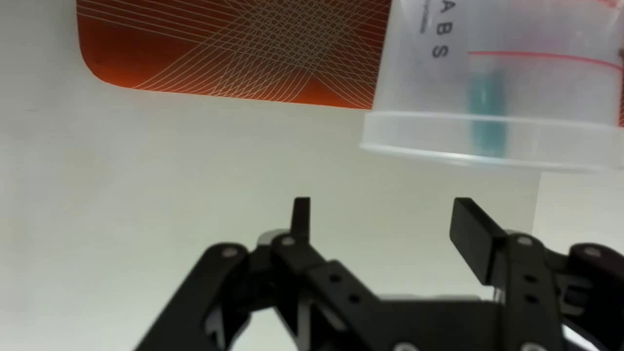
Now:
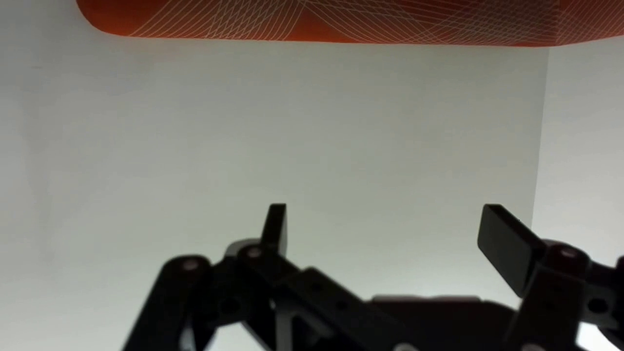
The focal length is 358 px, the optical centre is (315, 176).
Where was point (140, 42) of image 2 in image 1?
[143, 92]
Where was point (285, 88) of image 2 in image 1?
[286, 145]
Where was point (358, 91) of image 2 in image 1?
[359, 151]
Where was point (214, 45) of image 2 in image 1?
[218, 99]
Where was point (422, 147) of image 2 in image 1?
[419, 209]
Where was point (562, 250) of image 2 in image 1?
on the gripper
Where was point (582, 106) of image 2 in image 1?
[579, 182]
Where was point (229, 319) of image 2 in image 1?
on the gripper
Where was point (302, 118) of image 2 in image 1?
[300, 175]
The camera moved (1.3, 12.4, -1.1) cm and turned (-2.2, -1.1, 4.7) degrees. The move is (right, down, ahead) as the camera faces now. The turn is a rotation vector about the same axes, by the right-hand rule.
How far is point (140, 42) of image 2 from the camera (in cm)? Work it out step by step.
In image 1: (143, 92)
Lens distortion: small
With the camera's turn undone = (143, 92) rotated by (2.2, 1.1, -4.7) degrees = (143, 92)
Shift in y = 92 - 42 = 50 px
Pixels from centre = 92 - 176 = -84 px
Depth = (focal length * move down - pixels from centre * move ahead) / shift = (358 * 12.4 - (-84) * (-1.1)) / 50 = (4439.2 - 92.4) / 50 = 4346.8 / 50 = 86.9 cm
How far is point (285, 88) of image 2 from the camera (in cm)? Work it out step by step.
In image 1: (286, 145)
Lens distortion: small
With the camera's turn undone = (286, 145) rotated by (2.2, 1.1, -4.7) degrees = (290, 133)
Shift in y = 133 - 88 = 45 px
Pixels from centre = 133 - 176 = -43 px
Depth = (focal length * move down - pixels from centre * move ahead) / shift = (358 * 12.4 - (-43) * (-1.1)) / 45 = (4439.2 - 47.3) / 45 = 4391.9 / 45 = 97.6 cm
